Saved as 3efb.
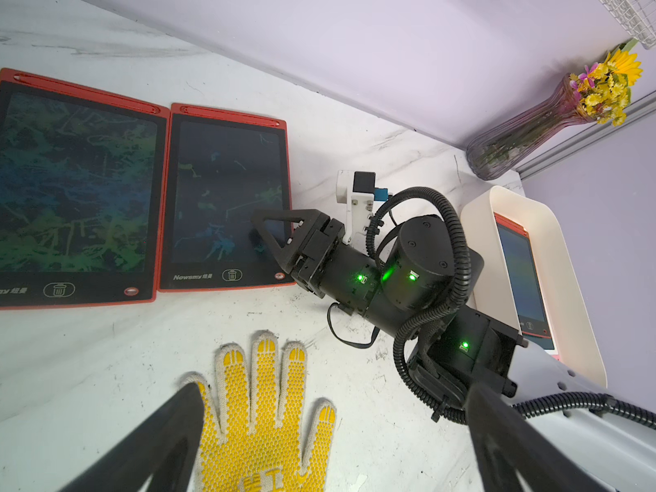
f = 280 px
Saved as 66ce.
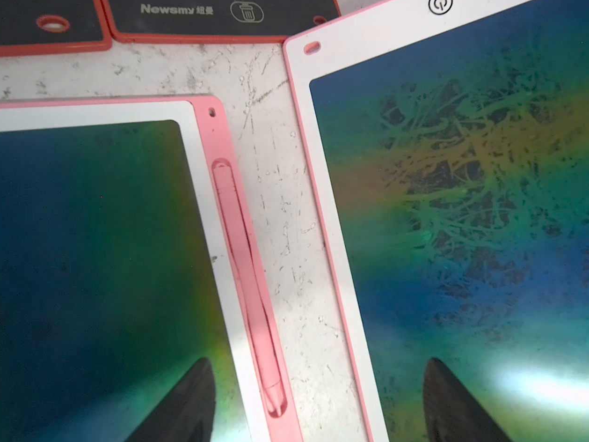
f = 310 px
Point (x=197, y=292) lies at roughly 0.159 m from the camera.
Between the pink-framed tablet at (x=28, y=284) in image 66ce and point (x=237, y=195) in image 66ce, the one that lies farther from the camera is point (x=237, y=195) in image 66ce.
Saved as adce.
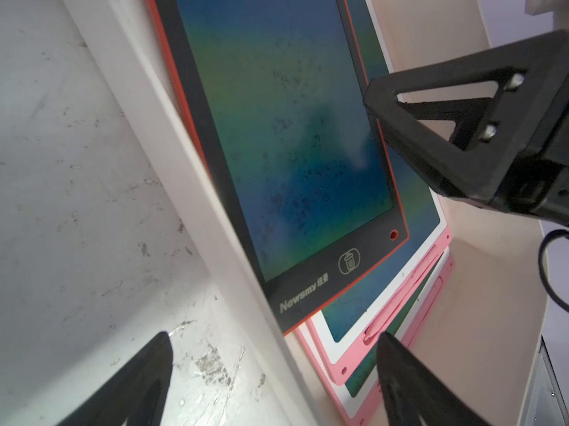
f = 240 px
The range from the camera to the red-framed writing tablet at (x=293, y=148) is 0.121 m.
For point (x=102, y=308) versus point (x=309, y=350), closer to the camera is point (x=102, y=308).
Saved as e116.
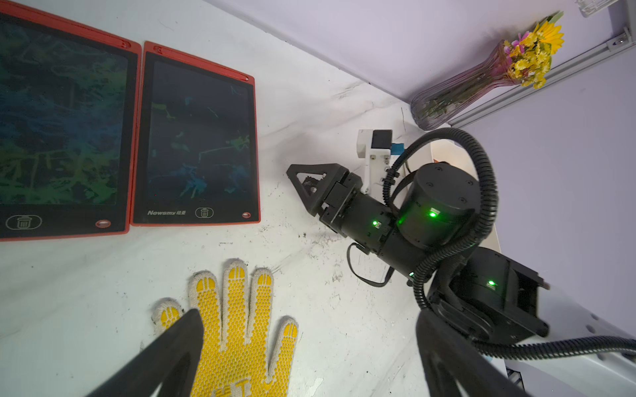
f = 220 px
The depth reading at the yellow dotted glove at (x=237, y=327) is 0.262 m.
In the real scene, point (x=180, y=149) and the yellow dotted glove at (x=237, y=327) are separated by 0.213 m, point to point.
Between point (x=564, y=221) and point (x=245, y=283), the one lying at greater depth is point (x=564, y=221).
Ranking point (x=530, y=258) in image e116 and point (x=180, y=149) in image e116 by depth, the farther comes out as point (x=530, y=258) in image e116.
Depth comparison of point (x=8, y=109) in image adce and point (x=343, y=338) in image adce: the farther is point (x=343, y=338) in image adce.
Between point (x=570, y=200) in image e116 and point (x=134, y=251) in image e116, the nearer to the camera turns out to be point (x=134, y=251) in image e116.
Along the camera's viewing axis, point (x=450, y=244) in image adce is 0.248 m out.
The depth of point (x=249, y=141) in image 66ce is 0.179 m.
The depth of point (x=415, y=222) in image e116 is 0.215 m.
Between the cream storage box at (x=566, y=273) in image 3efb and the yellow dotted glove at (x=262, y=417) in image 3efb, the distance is 0.653 m.
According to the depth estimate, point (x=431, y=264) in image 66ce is 0.172 m from the camera.
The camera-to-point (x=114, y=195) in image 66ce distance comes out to 0.149 m.
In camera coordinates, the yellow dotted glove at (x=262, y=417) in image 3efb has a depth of 0.291 m.
